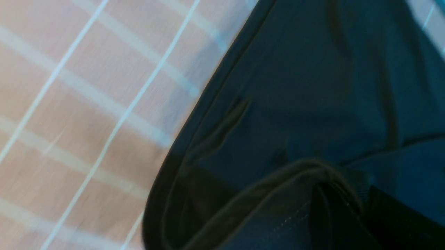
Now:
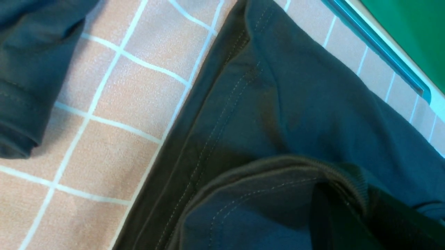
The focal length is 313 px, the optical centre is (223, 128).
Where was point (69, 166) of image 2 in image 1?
[195, 11]
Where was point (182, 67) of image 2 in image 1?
out of view
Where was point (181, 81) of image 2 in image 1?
out of view
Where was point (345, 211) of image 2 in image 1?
on the gripper
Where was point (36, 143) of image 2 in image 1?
out of view
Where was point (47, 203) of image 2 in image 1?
[179, 34]
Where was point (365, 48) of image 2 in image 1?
out of view
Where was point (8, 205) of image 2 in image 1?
[157, 27]
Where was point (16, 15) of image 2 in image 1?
out of view
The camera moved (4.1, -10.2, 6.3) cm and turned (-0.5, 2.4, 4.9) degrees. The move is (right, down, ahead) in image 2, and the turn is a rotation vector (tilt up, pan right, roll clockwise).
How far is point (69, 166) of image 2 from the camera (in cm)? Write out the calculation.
In image 1: (195, 11)
Lens distortion: small
Without the rotation = (195, 11) rotated by (0.5, -2.4, -4.9) degrees = (172, 11)
Parallax in y = 11 - 166 = -155 px
Pixels from centre = 11 - 128 = -117 px
Depth = (focal length * move down - pixels from centre * move ahead) / parallax = (313 * (-10.2) - (-117) * 6.3) / (-155) = (-3192.6 - (-737.1)) / (-155) = -2455.5 / (-155) = 15.8 cm
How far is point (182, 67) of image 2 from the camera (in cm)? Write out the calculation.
In image 1: out of view, so can't triangulate
Estimated depth ≈ 18.4 cm
